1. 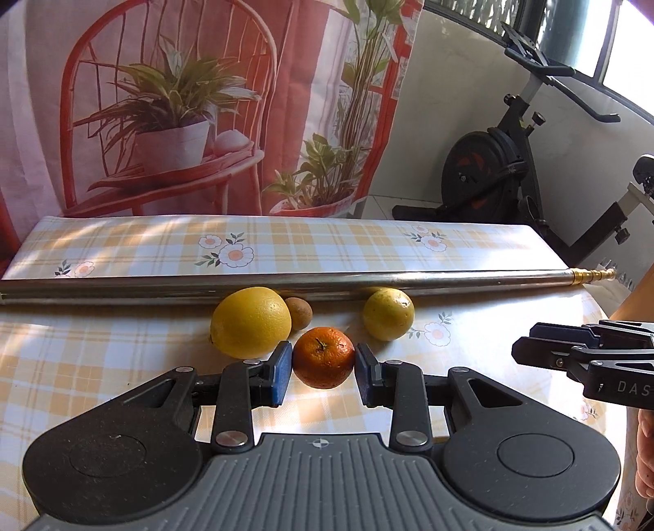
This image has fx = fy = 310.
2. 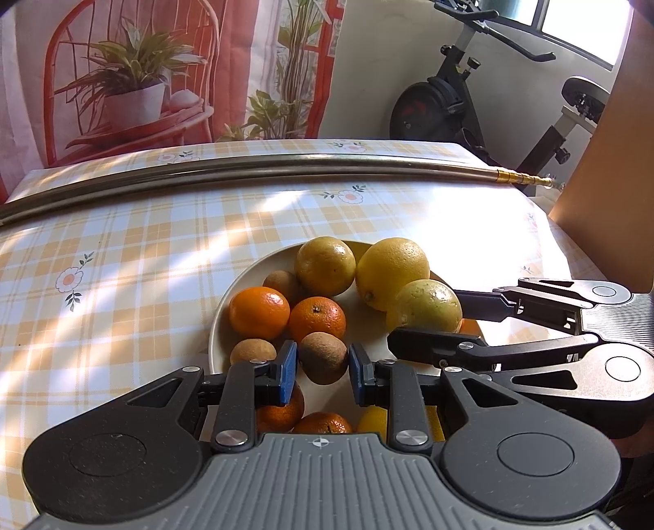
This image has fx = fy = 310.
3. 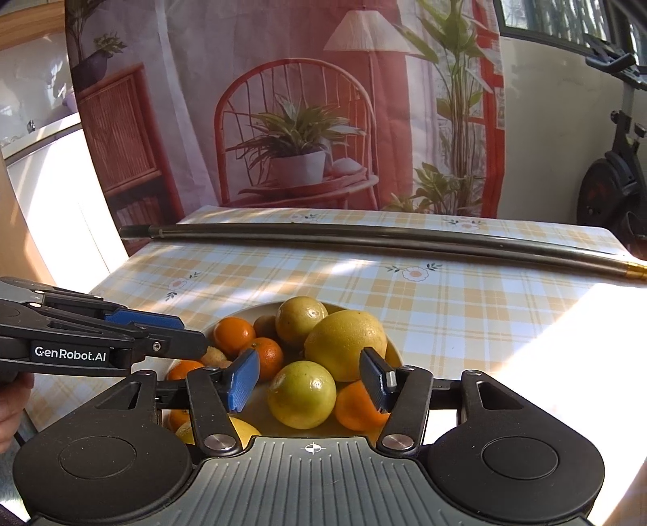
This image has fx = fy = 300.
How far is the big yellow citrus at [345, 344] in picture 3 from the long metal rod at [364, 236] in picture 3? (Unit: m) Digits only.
0.220

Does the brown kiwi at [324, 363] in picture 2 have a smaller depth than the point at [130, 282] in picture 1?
yes

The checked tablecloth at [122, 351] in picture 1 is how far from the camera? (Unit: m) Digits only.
0.214

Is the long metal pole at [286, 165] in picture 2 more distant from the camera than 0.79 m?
no

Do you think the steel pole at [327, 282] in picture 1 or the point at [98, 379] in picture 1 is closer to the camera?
point at [98, 379] in picture 1

